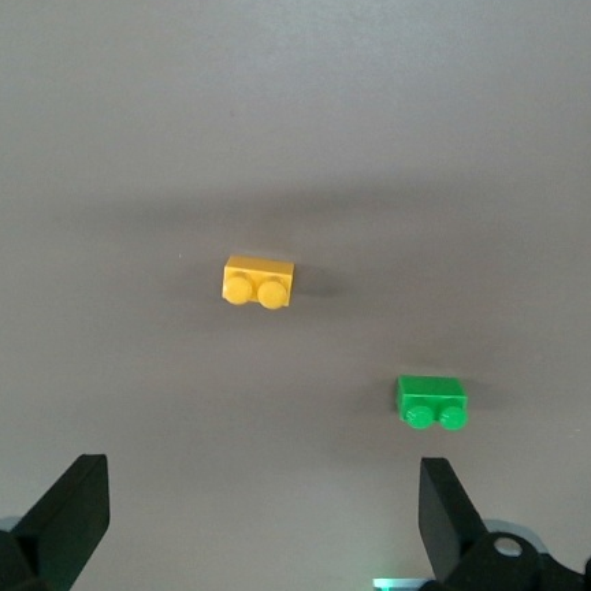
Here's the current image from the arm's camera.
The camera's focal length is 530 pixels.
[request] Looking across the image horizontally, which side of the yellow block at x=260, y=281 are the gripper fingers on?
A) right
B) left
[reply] A
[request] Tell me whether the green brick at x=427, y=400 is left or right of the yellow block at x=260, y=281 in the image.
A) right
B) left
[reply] A
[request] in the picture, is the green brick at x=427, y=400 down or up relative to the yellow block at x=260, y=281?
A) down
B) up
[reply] A
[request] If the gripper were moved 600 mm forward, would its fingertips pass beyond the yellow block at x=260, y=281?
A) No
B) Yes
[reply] B
